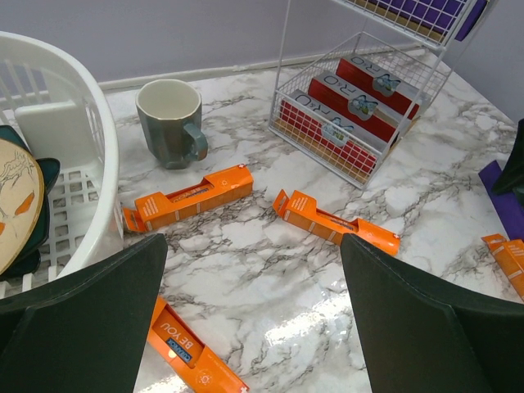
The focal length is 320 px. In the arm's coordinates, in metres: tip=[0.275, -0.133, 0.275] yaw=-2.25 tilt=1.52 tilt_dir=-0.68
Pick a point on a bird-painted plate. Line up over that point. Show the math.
Bird-painted plate: pixel (22, 187)
Going straight down, the gripper lands at: (229, 357)
Gap right in the image ~ -0.244 m
Gap up in the image ~ 0.149 m
Image right, in the arm's axes = (cos(yaw), sin(yaw)) = (cos(-2.25), sin(-2.25)) = (-0.628, -0.778)
Image up, in the arm's axes = (-sin(yaw), cos(yaw)) = (0.778, -0.628)
Move = gap right * image right + gap up * image up = -0.244 * (-0.628, -0.778) + 0.149 * (0.778, -0.628) = (0.269, 0.096) m
New position = tip + move = (0.275, -0.133) + (0.269, 0.096) = (0.544, -0.037) m
Length of the move = sqrt(0.269**2 + 0.096**2) = 0.286 m
Lined up to begin with (within 0.02 m)? 0.286 >= 0.02, so no
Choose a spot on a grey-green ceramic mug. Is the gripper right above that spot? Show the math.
Grey-green ceramic mug: pixel (168, 102)
Going straight down, the gripper lands at: (229, 357)
Gap right in the image ~ -0.109 m
Gap up in the image ~ 0.299 m
Image right, in the arm's axes = (cos(yaw), sin(yaw)) = (cos(-2.25), sin(-2.25)) = (-0.628, -0.778)
Image up, in the arm's axes = (-sin(yaw), cos(yaw)) = (0.778, -0.628)
Move = gap right * image right + gap up * image up = -0.109 * (-0.628, -0.778) + 0.299 * (0.778, -0.628) = (0.301, -0.103) m
New position = tip + move = (0.275, -0.133) + (0.301, -0.103) = (0.576, -0.236) m
Length of the move = sqrt(0.301**2 + (-0.103)**2) = 0.318 m
Lined up (within 0.02 m)? 0.318 >= 0.02, so no
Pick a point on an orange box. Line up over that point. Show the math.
Orange box: pixel (299, 210)
Going straight down, the gripper lands at: (229, 357)
Gap right in the image ~ 0.082 m
Gap up in the image ~ 0.179 m
Image right, in the arm's axes = (cos(yaw), sin(yaw)) = (cos(-2.25), sin(-2.25)) = (-0.628, -0.778)
Image up, in the arm's axes = (-sin(yaw), cos(yaw)) = (0.778, -0.628)
Move = gap right * image right + gap up * image up = 0.082 * (-0.628, -0.778) + 0.179 * (0.778, -0.628) = (0.088, -0.176) m
New position = tip + move = (0.275, -0.133) + (0.088, -0.176) = (0.363, -0.309) m
Length of the move = sqrt(0.088**2 + (-0.176)**2) = 0.197 m
Lined up to begin with (within 0.02 m)? 0.197 >= 0.02, so no
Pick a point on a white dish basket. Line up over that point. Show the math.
White dish basket: pixel (53, 102)
Going straight down, the gripper lands at: (229, 357)
Gap right in the image ~ -0.252 m
Gap up in the image ~ 0.275 m
Image right, in the arm's axes = (cos(yaw), sin(yaw)) = (cos(-2.25), sin(-2.25)) = (-0.628, -0.778)
Image up, in the arm's axes = (-sin(yaw), cos(yaw)) = (0.778, -0.628)
Move = gap right * image right + gap up * image up = -0.252 * (-0.628, -0.778) + 0.275 * (0.778, -0.628) = (0.372, 0.023) m
New position = tip + move = (0.275, -0.133) + (0.372, 0.023) = (0.647, -0.110) m
Length of the move = sqrt(0.372**2 + 0.023**2) = 0.373 m
Lined up to begin with (within 0.02 m)? 0.373 >= 0.02, so no
